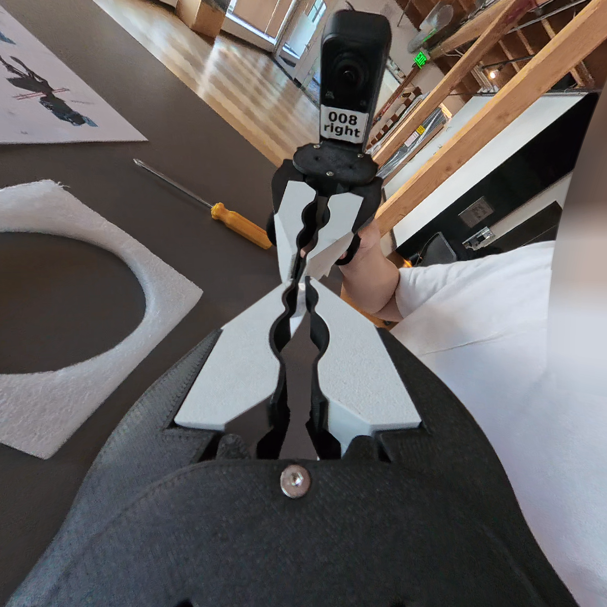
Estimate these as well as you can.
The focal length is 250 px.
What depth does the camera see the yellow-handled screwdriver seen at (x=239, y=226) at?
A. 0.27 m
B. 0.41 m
A
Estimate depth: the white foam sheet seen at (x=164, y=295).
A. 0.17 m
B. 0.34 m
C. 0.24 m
A
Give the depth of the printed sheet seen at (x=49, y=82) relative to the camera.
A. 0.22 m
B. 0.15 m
A
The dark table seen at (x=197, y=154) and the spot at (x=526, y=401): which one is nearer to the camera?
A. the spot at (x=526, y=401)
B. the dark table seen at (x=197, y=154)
A
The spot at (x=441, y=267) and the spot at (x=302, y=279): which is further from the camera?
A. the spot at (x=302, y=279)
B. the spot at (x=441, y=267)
B
